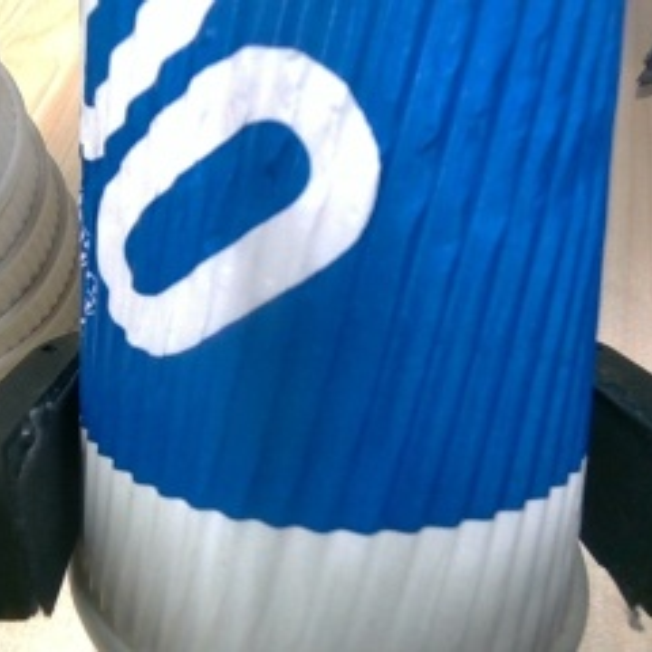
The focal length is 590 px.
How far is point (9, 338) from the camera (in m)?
0.15
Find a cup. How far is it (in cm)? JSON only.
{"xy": [349, 286], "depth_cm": 4.9}
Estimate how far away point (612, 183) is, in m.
0.20
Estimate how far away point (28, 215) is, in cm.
14.1
